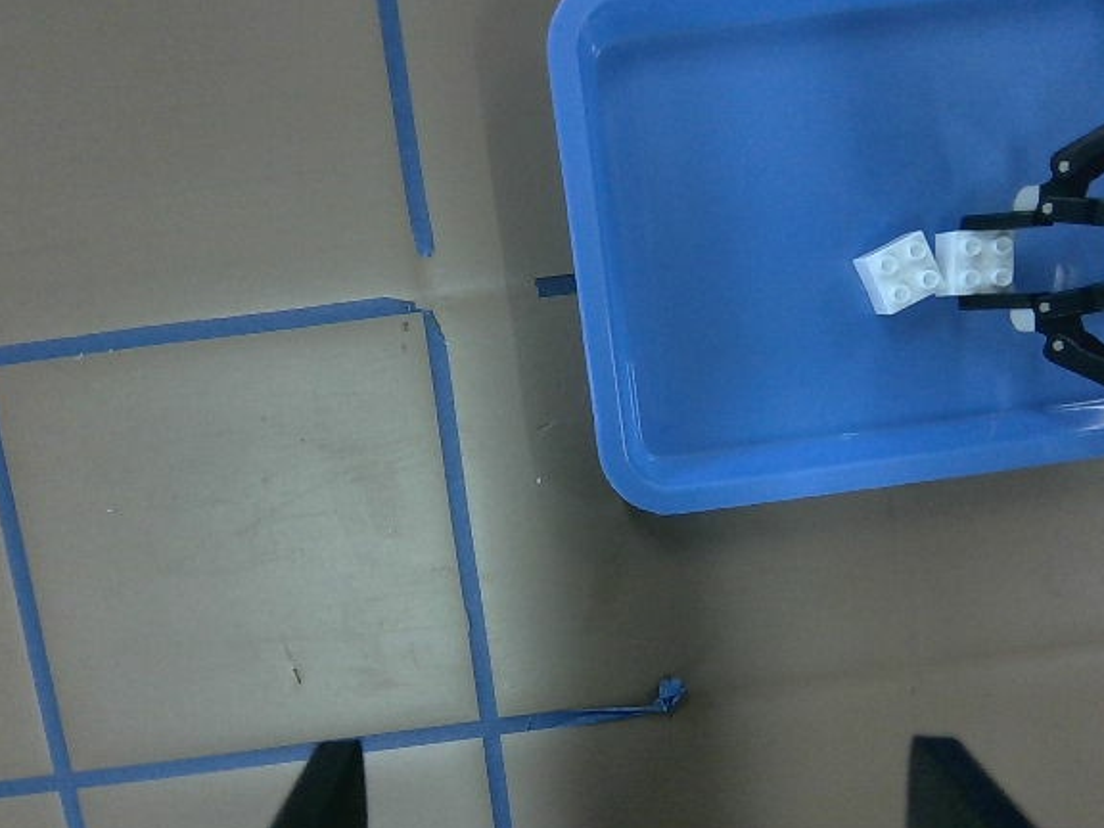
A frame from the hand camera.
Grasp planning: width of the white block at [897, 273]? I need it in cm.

3.6 centimetres.

